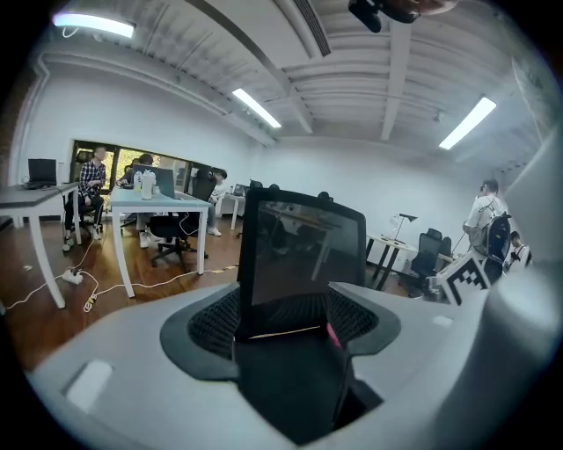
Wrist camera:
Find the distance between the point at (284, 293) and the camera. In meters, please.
Roughly 0.360 m from the viewpoint.
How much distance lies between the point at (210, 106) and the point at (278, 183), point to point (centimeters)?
It comes to 227.2 cm.
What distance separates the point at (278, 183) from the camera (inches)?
Maybe 132.0 in.
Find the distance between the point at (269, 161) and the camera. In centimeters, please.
Close to 346.2 cm.
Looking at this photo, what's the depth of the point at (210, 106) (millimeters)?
1841 mm.
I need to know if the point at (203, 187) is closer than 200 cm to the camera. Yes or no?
yes
